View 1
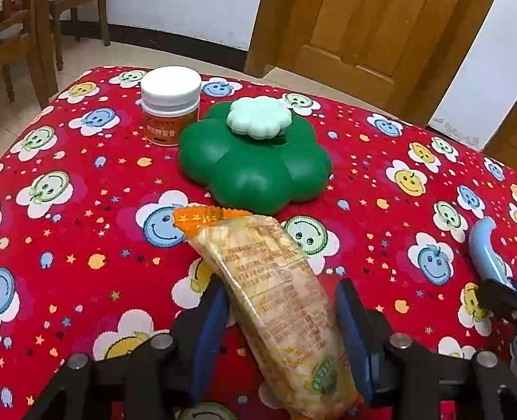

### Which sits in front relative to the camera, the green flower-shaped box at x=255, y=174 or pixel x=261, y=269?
Pixel x=261, y=269, I think.

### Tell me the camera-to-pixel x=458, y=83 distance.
The depth is 1.064 m.

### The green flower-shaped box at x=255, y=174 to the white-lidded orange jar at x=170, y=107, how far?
About 0.070 m, straight-line.

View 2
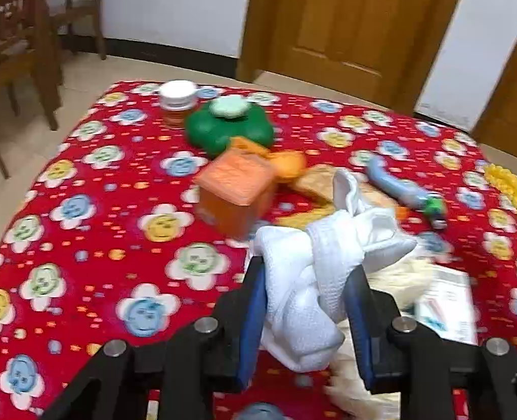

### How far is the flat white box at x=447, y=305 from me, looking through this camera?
Looks like 0.185 m.

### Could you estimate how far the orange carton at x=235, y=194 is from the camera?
Roughly 0.212 m from the viewpoint.

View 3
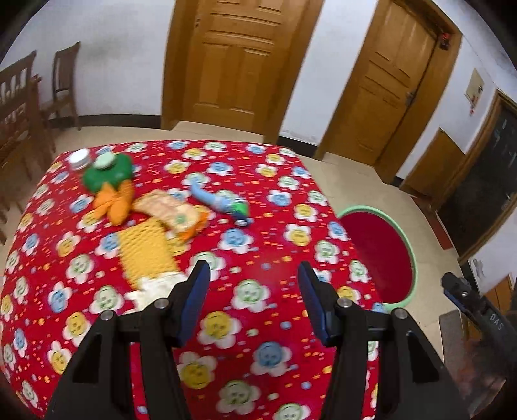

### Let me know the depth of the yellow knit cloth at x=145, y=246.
The depth is 0.192 m.

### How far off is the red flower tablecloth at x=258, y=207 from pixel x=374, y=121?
Best guess: 1.921 m.

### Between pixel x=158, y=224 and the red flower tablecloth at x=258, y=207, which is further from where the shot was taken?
My answer is the red flower tablecloth at x=258, y=207.

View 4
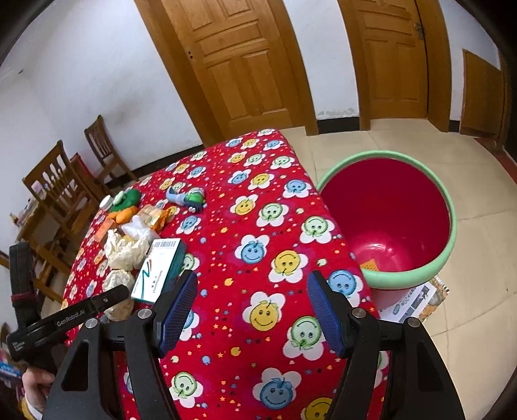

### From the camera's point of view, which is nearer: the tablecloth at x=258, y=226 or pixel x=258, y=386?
Pixel x=258, y=386 is closer.

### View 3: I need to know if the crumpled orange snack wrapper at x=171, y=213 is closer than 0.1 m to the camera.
No

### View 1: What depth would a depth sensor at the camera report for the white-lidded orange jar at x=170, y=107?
Somewhere near 0.170 m.

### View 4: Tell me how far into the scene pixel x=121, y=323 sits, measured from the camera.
Maybe 0.067 m.

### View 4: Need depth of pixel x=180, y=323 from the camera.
Its depth is about 0.083 m.

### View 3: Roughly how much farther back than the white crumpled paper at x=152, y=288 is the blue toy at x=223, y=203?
Something like 0.112 m.

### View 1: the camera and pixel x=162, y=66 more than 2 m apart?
No

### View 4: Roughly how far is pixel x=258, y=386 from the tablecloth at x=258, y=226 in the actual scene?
That's roughly 0.171 m.

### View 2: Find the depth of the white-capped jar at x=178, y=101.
Roughly 0.306 m.

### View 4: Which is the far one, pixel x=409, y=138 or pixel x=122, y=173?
Pixel x=122, y=173 sits farther back.

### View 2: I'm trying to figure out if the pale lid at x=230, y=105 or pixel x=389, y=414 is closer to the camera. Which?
pixel x=389, y=414

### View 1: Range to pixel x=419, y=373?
I'd say 0.059 m.

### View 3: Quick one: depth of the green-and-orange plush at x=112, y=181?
Close to 0.235 m.

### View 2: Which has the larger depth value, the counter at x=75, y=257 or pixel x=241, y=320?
Probably the counter at x=75, y=257.

